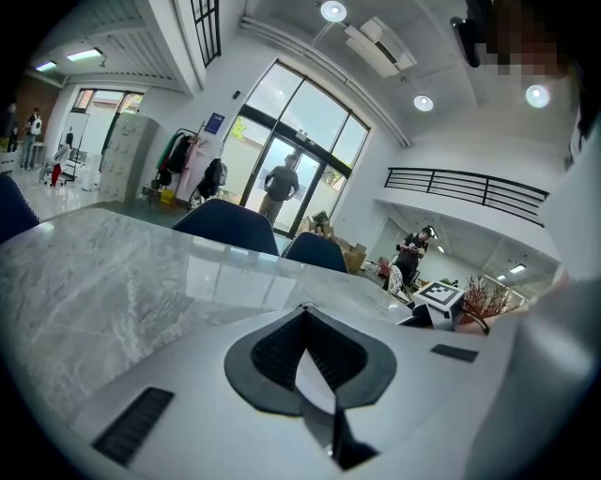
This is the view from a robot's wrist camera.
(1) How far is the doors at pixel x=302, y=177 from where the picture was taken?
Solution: approximately 3.68 m
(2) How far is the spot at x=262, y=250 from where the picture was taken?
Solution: approximately 0.57 m
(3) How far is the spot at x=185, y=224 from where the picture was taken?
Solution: approximately 0.42 m
